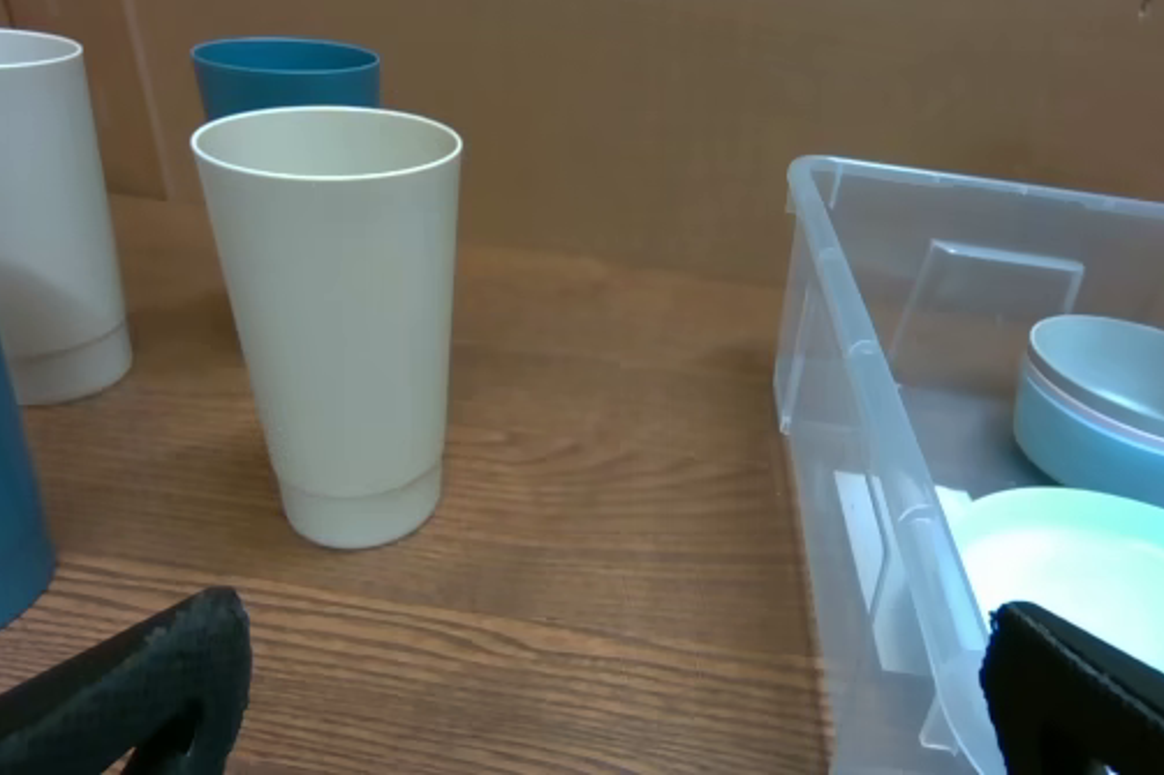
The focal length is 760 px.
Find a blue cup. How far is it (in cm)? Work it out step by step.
Pixel: (304, 77)
Edge pixels: (196, 81), (379, 67)
Apparent size = sqrt((379 - 196)^2 + (81 - 67)^2) = 184 px
Physical size ≈ 8.4 cm
Depth = focal length * physical size / apparent size = 760 * 8.4 / 184 = 34.7 cm
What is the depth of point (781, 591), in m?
0.33
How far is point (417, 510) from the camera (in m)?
0.33
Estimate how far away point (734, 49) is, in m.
0.53
